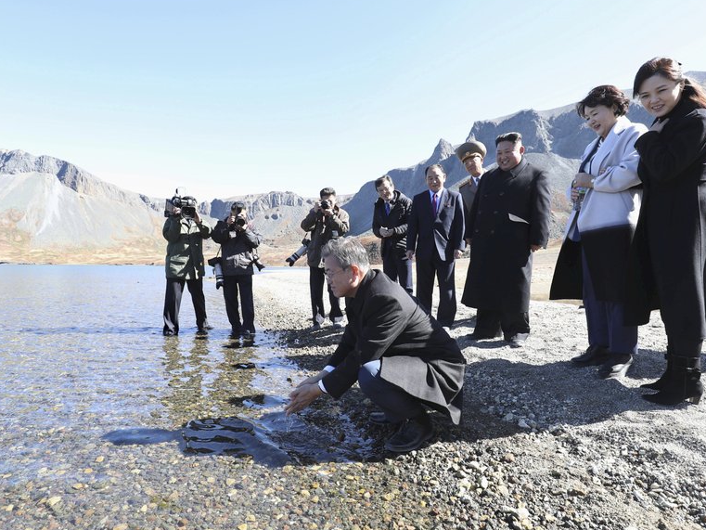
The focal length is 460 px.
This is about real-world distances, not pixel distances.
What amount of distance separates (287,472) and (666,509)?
8.20ft

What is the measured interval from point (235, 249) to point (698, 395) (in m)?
7.48

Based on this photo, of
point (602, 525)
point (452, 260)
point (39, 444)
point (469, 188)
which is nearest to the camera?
point (602, 525)

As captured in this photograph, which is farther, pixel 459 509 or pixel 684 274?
pixel 684 274

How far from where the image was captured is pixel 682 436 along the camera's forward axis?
3444 mm

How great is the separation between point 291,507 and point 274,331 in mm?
7835

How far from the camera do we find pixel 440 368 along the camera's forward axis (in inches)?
147

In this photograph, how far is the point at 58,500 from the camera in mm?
3082

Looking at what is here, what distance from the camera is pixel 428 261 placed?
7.51m

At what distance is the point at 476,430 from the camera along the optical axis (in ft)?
13.5

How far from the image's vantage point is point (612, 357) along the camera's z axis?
4.73 metres

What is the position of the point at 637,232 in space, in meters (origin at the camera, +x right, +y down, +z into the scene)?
(2.55, -0.29, 4.20)

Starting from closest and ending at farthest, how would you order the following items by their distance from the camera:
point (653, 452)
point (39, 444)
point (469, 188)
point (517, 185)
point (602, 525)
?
1. point (602, 525)
2. point (653, 452)
3. point (39, 444)
4. point (517, 185)
5. point (469, 188)

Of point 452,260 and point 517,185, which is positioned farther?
point 452,260

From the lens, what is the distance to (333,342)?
857 cm

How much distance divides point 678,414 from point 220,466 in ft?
12.2

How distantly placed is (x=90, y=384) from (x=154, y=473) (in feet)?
10.9

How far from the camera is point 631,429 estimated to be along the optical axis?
367cm

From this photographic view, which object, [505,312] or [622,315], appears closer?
[622,315]

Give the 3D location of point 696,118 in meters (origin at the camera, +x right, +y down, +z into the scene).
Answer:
(2.64, -1.12, 3.63)

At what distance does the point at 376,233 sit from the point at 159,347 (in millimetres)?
4598

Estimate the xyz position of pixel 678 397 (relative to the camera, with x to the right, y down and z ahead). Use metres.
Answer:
(2.68, 1.10, 3.84)

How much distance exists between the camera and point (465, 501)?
10.0 ft
